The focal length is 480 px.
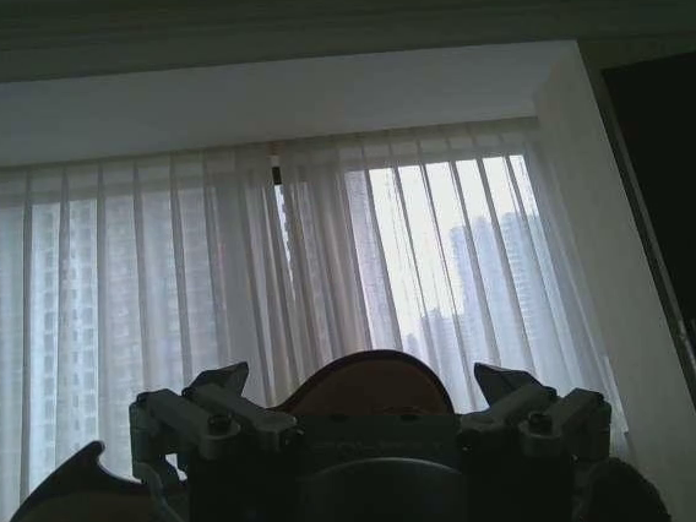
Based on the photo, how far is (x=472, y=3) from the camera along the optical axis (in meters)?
2.014

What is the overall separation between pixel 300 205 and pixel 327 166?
0.290 meters

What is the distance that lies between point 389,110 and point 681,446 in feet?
6.193

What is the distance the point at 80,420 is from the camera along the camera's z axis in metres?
2.268

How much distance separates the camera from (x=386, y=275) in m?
2.636

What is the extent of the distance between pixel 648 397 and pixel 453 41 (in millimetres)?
1627

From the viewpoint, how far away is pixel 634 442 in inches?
78.67

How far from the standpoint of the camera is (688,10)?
84.18 inches

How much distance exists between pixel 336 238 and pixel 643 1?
5.873ft

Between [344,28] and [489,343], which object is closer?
[344,28]

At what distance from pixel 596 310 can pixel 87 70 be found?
7.655 feet

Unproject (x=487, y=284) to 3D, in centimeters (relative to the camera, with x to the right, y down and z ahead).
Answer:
(76.9, 13.3, 266.8)

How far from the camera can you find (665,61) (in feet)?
6.142

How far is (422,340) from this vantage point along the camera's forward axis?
100.88 inches

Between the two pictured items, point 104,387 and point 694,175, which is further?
point 104,387

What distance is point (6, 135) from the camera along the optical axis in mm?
2129

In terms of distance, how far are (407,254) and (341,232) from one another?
0.388 m

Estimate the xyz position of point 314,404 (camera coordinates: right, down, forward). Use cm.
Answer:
(-12.8, 54.4, 180.5)

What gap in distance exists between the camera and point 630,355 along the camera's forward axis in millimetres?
1951

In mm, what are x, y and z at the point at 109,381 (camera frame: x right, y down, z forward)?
(-1175, 596, 2325)
